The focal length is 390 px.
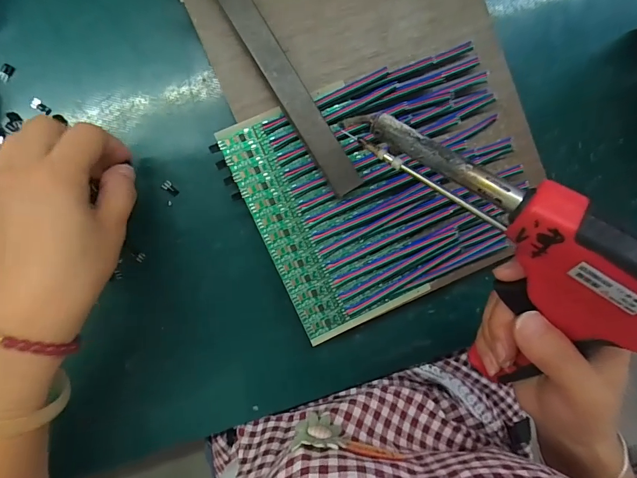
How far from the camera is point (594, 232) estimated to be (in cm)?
16.8

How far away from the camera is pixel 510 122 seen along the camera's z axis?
11.38 inches

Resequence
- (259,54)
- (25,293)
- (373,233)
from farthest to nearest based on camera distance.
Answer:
(373,233)
(259,54)
(25,293)

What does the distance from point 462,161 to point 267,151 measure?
0.136m

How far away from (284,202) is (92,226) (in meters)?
0.119

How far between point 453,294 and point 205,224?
21.3 cm

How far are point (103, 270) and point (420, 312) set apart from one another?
9.28 inches

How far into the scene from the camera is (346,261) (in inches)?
11.12

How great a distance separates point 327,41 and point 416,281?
183 mm

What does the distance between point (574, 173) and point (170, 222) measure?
0.341m

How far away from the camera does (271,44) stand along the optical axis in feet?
0.824

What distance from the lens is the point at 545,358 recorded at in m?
0.202

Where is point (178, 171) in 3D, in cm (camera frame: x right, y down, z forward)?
(-10.6, -5.1, 29.7)

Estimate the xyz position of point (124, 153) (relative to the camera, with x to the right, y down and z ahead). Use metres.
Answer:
(-0.130, -0.058, 0.262)

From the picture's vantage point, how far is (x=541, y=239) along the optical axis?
0.582ft

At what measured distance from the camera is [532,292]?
202 millimetres

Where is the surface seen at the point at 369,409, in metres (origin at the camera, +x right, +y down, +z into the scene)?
(0.037, 0.123, 0.277)

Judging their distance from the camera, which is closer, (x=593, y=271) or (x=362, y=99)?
(x=593, y=271)

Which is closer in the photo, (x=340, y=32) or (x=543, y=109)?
(x=340, y=32)

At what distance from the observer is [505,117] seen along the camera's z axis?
0.289m

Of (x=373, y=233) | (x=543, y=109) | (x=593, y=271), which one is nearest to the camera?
(x=593, y=271)

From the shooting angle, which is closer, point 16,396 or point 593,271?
point 593,271

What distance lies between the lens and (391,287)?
0.948 feet
